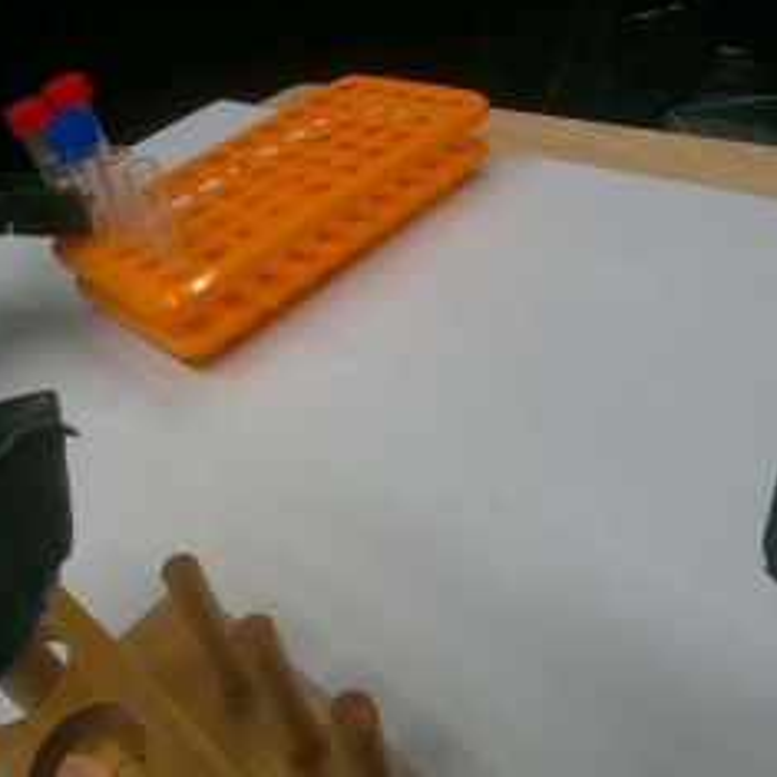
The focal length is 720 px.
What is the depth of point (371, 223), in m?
0.393
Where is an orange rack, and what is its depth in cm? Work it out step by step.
Pixel: (302, 190)
Opposite edges: (111, 312), (473, 93)
Span in pixels = sqrt((473 - 111)^2 + (312 - 93)^2) = 423 px
Actual span: about 24.5 cm
Depth = focal length * actual span / span in pixels = 720 * 24.5 / 423 = 41.7 cm
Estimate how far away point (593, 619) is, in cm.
22.1
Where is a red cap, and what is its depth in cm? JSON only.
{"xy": [31, 110], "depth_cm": 33.5}
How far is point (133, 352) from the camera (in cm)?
38.0
